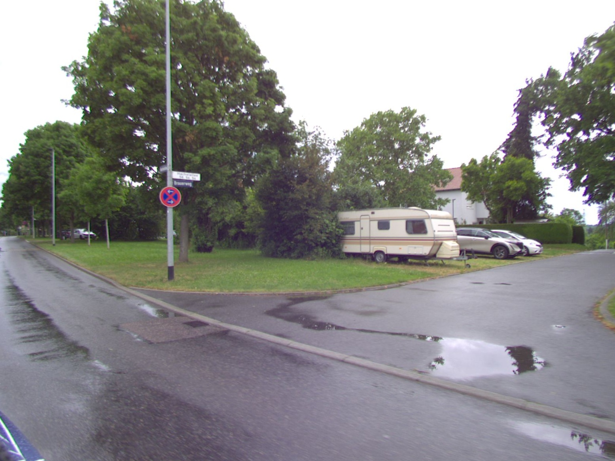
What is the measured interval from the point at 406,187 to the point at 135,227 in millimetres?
38264

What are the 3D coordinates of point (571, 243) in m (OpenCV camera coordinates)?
(23.33, 1.11, 34.28)

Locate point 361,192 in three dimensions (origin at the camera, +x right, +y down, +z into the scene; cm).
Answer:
(280, -193, 2046)

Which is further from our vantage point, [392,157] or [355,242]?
[392,157]

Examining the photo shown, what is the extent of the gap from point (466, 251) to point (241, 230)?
23.3 meters

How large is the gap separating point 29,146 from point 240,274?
1442 inches

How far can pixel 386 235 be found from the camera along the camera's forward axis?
17212 millimetres

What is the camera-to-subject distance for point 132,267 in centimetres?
1588

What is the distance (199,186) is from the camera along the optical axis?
13872mm

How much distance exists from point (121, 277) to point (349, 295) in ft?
25.1

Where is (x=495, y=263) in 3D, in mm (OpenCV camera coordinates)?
(8757, 1497, 18141)

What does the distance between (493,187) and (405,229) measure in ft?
71.1

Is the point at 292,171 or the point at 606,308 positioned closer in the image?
the point at 606,308

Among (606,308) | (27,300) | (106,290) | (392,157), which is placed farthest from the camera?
(392,157)

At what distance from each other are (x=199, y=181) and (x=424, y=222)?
8.94 meters

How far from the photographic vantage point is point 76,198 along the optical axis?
33.3 metres

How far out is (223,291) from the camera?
10.1 m

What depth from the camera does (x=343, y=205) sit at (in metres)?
20.0

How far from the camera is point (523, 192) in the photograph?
32.1 meters

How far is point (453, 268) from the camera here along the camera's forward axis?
1563cm

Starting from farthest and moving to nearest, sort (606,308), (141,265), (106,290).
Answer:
1. (141,265)
2. (106,290)
3. (606,308)

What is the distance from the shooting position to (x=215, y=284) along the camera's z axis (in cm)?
1071

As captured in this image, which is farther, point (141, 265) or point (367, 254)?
point (367, 254)
